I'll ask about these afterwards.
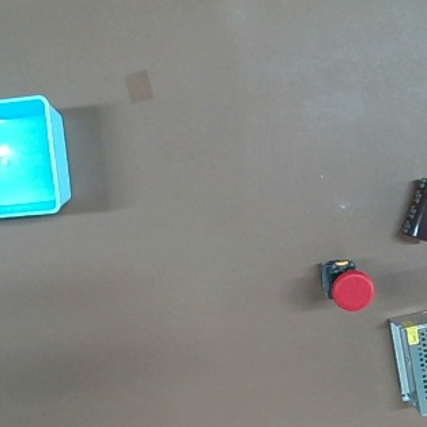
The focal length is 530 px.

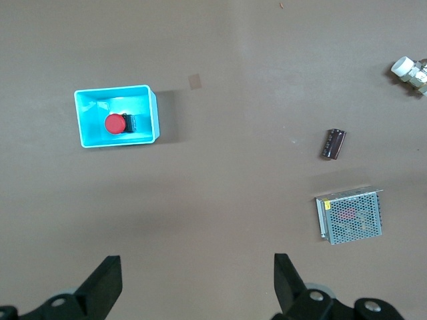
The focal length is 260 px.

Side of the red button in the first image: right.
